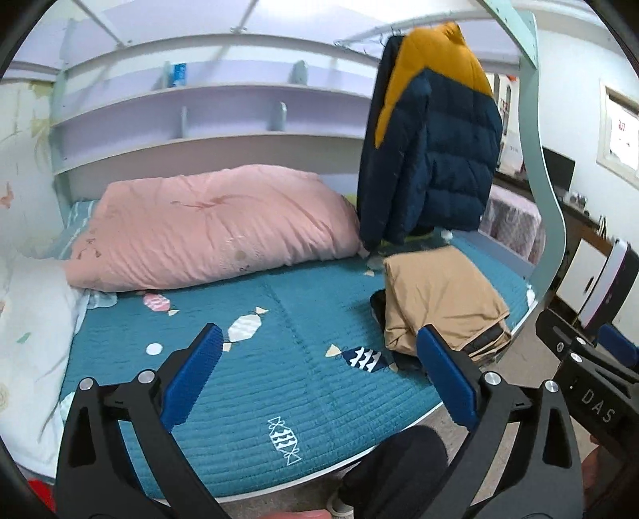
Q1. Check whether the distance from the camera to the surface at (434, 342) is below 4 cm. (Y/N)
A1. N

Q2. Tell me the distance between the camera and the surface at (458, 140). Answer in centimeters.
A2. about 62.6 cm

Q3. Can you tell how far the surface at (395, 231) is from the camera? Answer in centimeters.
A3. about 67.1 cm

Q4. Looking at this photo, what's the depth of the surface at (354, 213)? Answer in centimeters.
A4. about 77.1 cm

